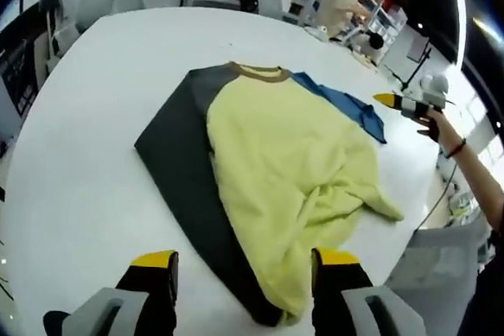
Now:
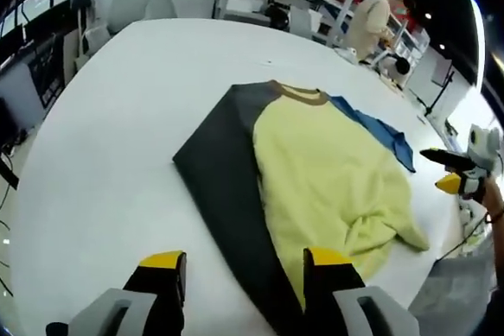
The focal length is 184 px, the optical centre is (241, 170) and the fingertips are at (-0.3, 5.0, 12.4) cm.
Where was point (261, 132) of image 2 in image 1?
[215, 113]
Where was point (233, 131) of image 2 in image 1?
[189, 114]
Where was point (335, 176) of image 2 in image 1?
[293, 150]
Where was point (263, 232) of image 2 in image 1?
[215, 205]
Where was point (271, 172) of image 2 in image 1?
[223, 148]
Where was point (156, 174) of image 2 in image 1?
[120, 162]
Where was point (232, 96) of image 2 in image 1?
[190, 81]
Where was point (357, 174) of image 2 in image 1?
[317, 146]
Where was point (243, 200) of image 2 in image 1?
[196, 177]
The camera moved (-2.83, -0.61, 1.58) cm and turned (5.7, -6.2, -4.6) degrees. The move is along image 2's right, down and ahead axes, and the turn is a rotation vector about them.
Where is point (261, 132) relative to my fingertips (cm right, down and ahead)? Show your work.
In image 1: (215, 113)
Lens distortion: small
Without the rotation = (215, 113) rotated by (-5.7, 6.2, 4.6) degrees = (239, 132)
Parallax in x = 239 - 261 = -22 px
Pixels from centre = 239 - 241 = -2 px
Depth = (focal length * move right - pixels from centre * move ahead) / parallax = (184 * (-2.83) - (-2) * 1.58) / (-22) = (-520.72 - (-3.16)) / (-22) = -517.56 / (-22) = 23.5 cm
Right of the camera = (x - centre x) * depth / focal length = (261 - 241) * 23.5 / 184 = 2.6 cm
Down from the camera = (y - centre y) * depth / focal length = (132 - 170) * 23.5 / 184 = -4.9 cm
From the fingertips = (right, down, depth) - fingertips = (2.6, -4.9, 23.5) - (-0.3, 5.0, 12.4) = (2.9, -9.9, 11.1) cm
Would the fingertips close on that exact spot? no
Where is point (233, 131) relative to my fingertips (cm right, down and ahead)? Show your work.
In image 1: (189, 114)
Lens distortion: too large to triangulate
Depth by eye ~ 22.0 cm
Right of the camera = (x - centre x) * depth / focal length = (233 - 241) * 22.0 / 184 = -1.0 cm
Down from the camera = (y - centre y) * depth / focal length = (131 - 170) * 22.0 / 184 = -4.7 cm
From the fingertips = (right, down, depth) - fingertips = (-1.0, -4.7, 22.0) - (-0.3, 5.0, 12.4) = (-0.7, -9.7, 9.6) cm
Would the fingertips close on that exact spot? no
